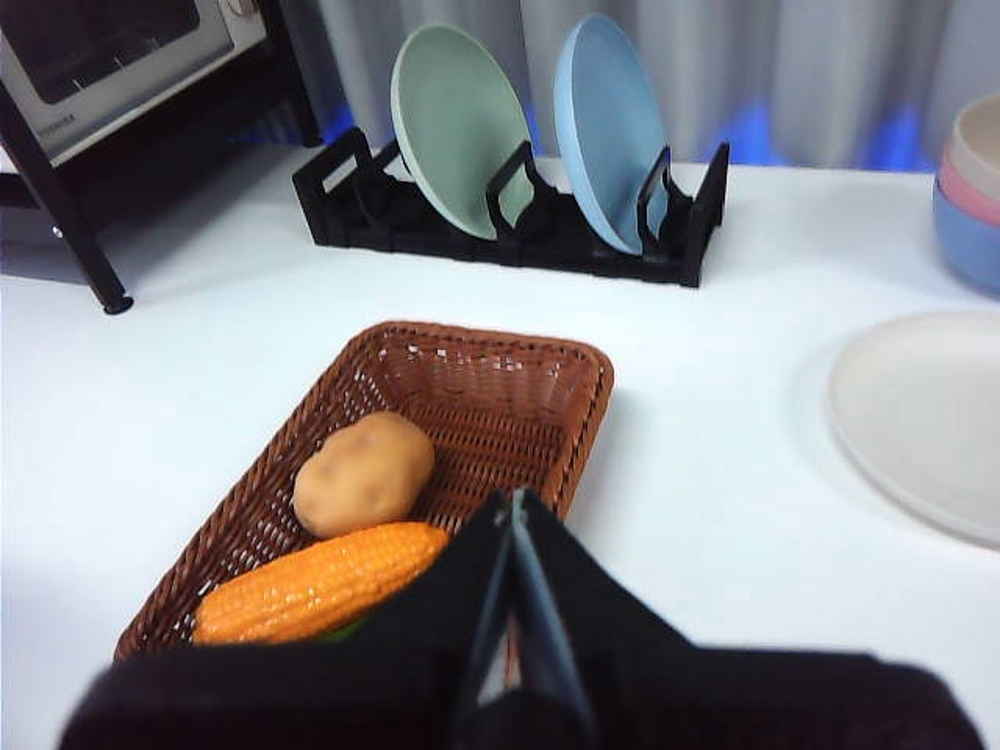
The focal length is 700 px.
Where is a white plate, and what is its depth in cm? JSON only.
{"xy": [914, 383], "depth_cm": 48.3}
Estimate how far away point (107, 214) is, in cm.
64.0
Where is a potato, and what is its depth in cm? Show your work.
Location: (366, 477)
Endpoints: (294, 489), (433, 454)
Apparent size = sqrt((433 - 294)**2 + (489 - 454)**2) = 143 px
Physical size ~ 8.2 cm
Depth = focal length * physical size / apparent size = 700 * 8.2 / 143 = 40.1 cm
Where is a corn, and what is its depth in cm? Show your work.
Location: (314, 589)
Endpoints: (306, 549), (336, 627)
Apparent size = sqrt((336 - 306)**2 + (627 - 549)**2) = 84 px
Physical size ~ 4.4 cm
Depth = focal length * physical size / apparent size = 700 * 4.4 / 84 = 36.7 cm
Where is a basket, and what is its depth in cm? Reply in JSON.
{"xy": [508, 405], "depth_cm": 49.3}
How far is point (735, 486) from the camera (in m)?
0.447
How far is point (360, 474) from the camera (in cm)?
39.5
